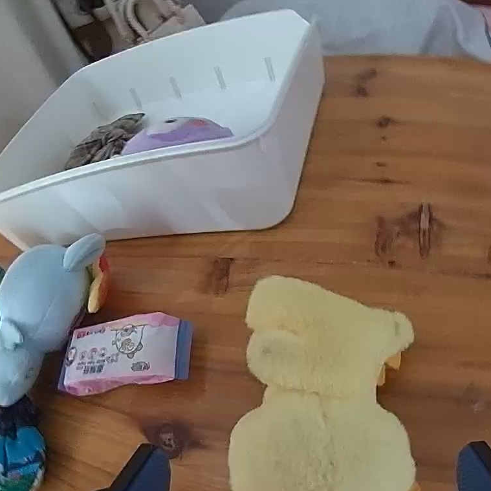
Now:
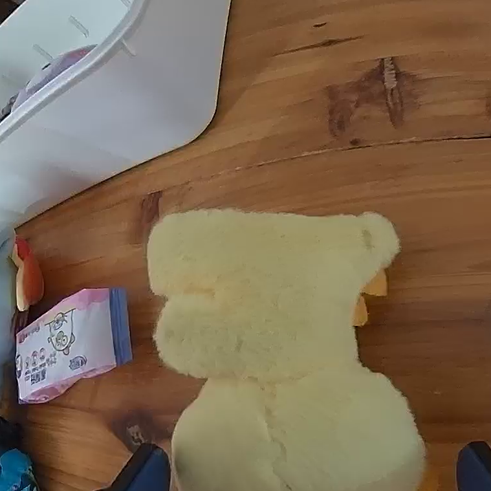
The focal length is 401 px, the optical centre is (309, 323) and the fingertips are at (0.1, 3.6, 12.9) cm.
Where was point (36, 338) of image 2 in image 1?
[99, 338]
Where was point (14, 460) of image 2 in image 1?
[32, 436]
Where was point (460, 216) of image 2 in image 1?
[455, 327]
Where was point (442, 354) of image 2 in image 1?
[427, 418]
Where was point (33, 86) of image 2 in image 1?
[158, 133]
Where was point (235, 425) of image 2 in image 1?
[301, 418]
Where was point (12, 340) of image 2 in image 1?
[68, 334]
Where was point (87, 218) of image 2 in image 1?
[158, 259]
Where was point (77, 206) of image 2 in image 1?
[152, 245]
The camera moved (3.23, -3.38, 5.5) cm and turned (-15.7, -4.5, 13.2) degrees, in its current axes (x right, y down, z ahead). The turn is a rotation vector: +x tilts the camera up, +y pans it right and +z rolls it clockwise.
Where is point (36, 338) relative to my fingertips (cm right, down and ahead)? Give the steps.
In image 1: (99, 338)
Lens distortion: too large to triangulate
Depth ≈ 18.0 cm
Right of the camera ≈ -14.8 cm
Down from the camera ≈ 0.8 cm
Offset = (right, down, depth) - fingertips = (-14.8, 0.8, 18.0) - (0.1, 3.6, 12.9) = (-14.9, -2.8, 5.1) cm
Between the fingers? no
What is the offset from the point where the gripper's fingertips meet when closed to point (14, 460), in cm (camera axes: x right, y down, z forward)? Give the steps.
In image 1: (32, 436)
Lens distortion: too large to triangulate
Depth ≈ 18.9 cm
Right of the camera ≈ -18.5 cm
Down from the camera ≈ 8.6 cm
Offset = (right, down, depth) - fingertips = (-18.5, 8.6, 18.9) - (0.1, 3.6, 12.9) = (-18.6, 5.0, 6.0) cm
Between the fingers? no
